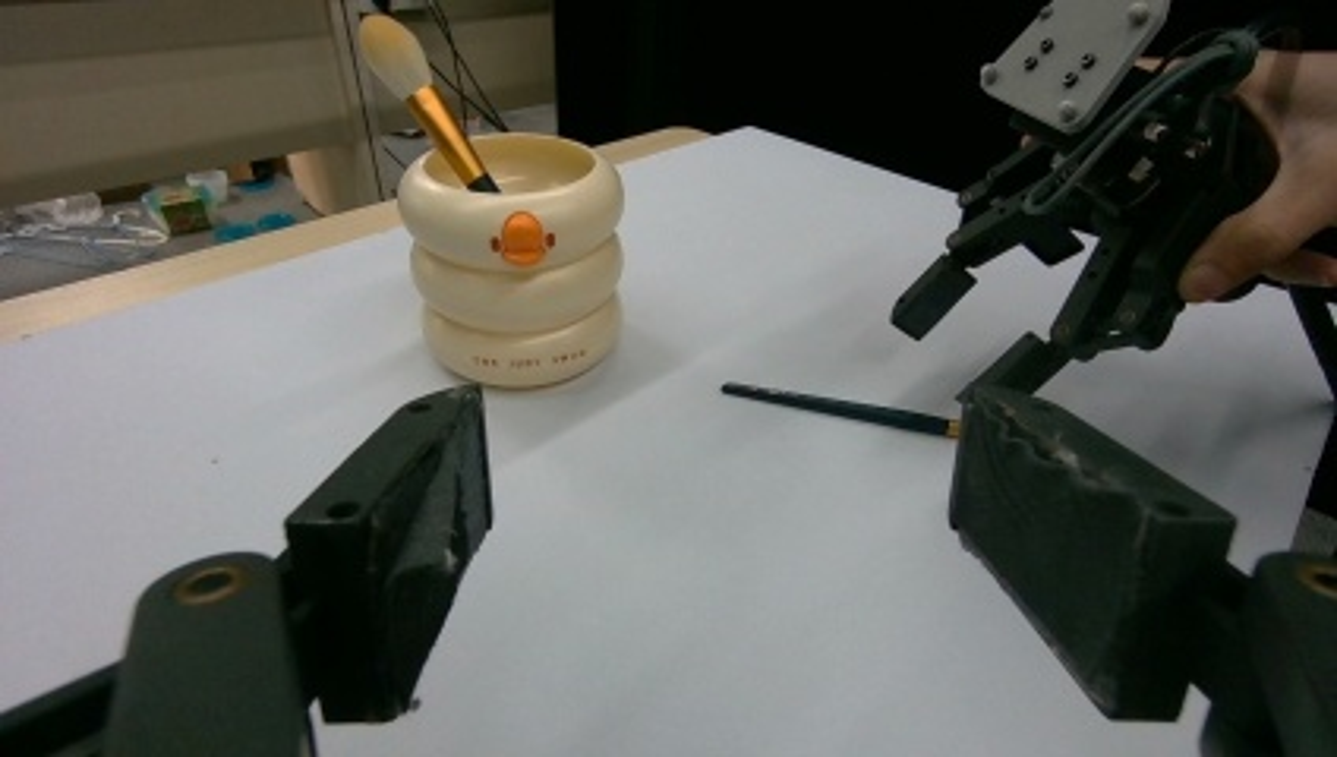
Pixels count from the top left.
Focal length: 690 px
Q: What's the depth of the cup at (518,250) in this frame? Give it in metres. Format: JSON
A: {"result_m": 0.283}
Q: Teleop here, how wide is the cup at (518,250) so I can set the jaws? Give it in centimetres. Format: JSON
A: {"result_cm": 9.8}
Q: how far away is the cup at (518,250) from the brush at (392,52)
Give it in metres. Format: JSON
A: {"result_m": 0.114}
